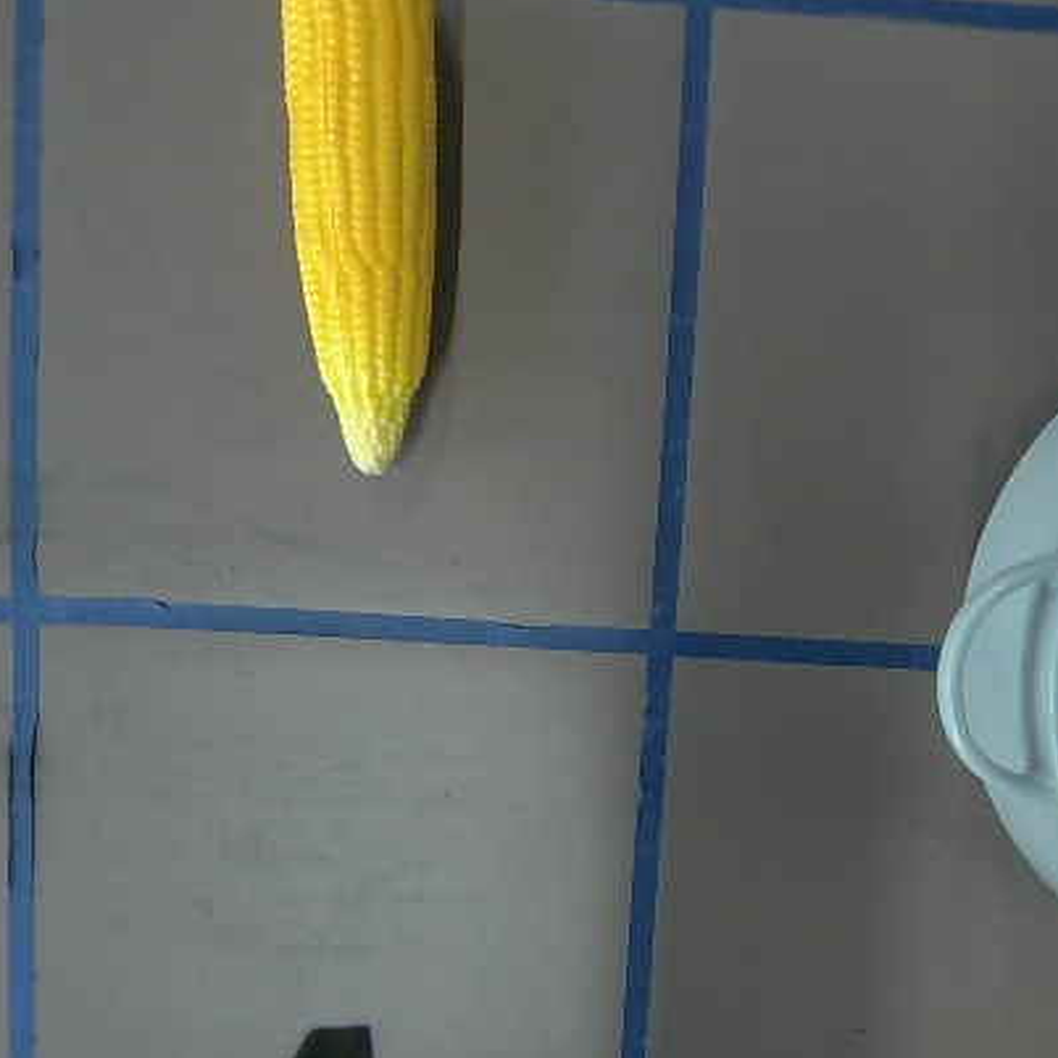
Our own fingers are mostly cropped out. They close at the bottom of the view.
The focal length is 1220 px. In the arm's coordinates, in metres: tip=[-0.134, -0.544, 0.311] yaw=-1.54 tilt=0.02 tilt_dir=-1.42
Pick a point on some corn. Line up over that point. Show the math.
Corn: at (356, 30)
Where the gripper would land: (655, 680)
Offset right in the image: about -0.096 m
Offset up in the image: about 0.222 m
Image right, in the arm's axes = (cos(yaw), sin(yaw)) = (cos(-1.54), sin(-1.54)) = (0.031, -1.000)
Image up, in the arm's axes = (-sin(yaw), cos(yaw)) = (1.000, 0.031)
Move = offset right * image right + offset up * image up = -0.096 * (0.031, -1.000) + 0.222 * (1.000, 0.031) = (0.219, 0.103) m
Target = tip + move = (-0.134, -0.544) + (0.219, 0.103) = (0.085, -0.441) m
Length of the move = sqrt(0.219^2 + 0.103^2) = 0.242 m
Lined up before moving (within 0.02 m)? 0.242 >= 0.02, so no
